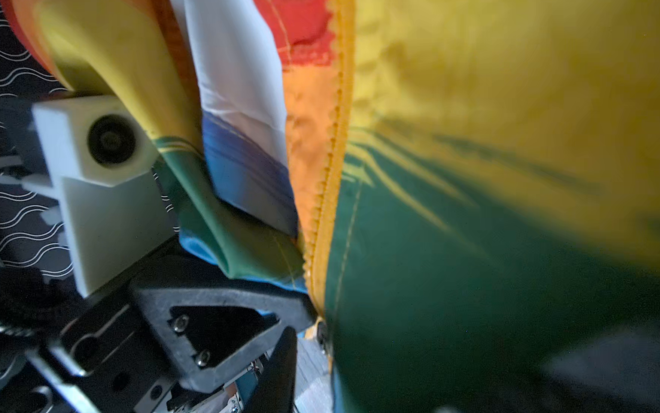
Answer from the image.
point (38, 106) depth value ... 8 centimeters
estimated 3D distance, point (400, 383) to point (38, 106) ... 14 centimeters
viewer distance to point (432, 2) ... 4 centimeters
